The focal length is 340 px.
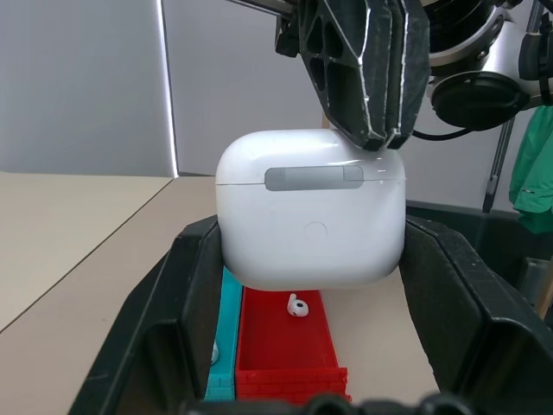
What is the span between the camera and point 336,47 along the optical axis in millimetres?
81

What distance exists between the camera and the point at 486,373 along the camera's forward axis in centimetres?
6.2

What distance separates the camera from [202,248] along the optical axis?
0.265 feet

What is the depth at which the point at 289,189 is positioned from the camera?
8.6cm

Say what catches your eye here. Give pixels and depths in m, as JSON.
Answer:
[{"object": "glossy white plastic case", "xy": [311, 213], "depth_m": 0.087}]

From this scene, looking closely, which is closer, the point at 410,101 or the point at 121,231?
the point at 410,101

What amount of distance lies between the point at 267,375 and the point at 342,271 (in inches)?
5.97

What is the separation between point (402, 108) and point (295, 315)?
25.1cm

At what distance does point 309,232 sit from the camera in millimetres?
87

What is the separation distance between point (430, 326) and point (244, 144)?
6.2 centimetres

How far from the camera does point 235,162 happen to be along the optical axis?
87 millimetres

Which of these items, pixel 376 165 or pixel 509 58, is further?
pixel 509 58

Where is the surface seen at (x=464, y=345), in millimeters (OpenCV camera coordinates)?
(35, 25, 62)

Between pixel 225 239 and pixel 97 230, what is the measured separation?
1.580ft

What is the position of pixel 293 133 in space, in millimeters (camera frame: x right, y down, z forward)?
(4, -20, 89)

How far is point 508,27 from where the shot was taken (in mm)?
256

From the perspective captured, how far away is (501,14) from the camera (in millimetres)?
243

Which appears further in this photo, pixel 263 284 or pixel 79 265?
pixel 79 265
